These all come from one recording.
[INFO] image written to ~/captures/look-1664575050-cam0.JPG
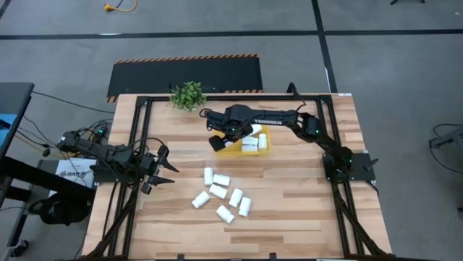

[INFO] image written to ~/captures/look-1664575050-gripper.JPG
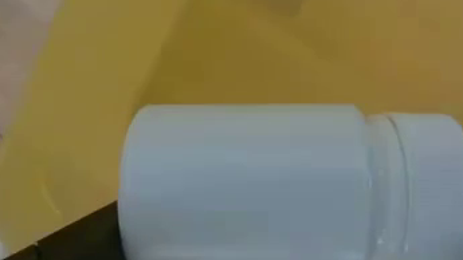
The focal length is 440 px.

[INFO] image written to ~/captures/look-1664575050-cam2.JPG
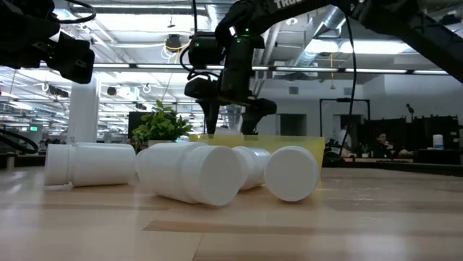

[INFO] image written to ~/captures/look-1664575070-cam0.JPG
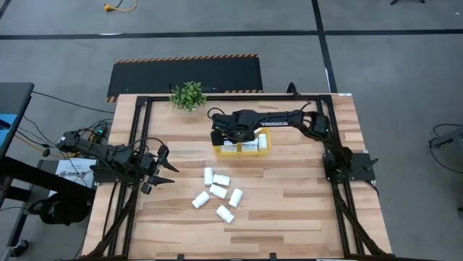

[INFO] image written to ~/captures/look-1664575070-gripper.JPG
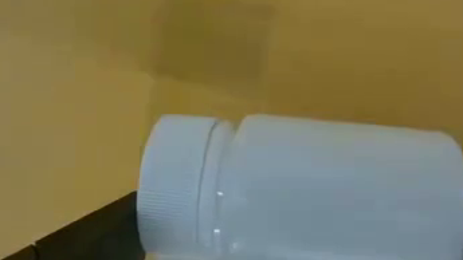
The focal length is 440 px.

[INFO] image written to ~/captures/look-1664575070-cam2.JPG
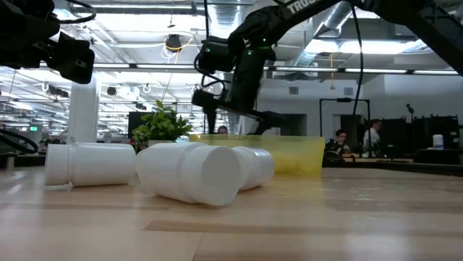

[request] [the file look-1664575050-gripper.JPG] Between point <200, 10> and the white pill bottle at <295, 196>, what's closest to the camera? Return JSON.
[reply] {"result": "white pill bottle at <295, 196>"}
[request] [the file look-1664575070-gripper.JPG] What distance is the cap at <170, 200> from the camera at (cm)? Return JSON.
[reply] {"result_cm": 9.2}
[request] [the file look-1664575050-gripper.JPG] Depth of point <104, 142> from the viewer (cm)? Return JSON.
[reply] {"result_cm": 17.9}
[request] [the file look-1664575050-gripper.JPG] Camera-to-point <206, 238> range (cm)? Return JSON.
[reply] {"result_cm": 8.3}
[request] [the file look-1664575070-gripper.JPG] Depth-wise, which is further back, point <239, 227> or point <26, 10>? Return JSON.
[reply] {"result": "point <26, 10>"}
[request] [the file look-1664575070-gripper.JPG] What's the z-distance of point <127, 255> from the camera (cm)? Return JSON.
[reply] {"result_cm": 9.0}
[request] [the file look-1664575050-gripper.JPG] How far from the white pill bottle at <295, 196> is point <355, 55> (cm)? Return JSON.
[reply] {"result_cm": 8.7}
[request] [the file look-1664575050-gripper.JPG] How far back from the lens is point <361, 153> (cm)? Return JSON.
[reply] {"result_cm": 8.3}
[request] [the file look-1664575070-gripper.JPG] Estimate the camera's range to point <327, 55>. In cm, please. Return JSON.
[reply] {"result_cm": 13.6}
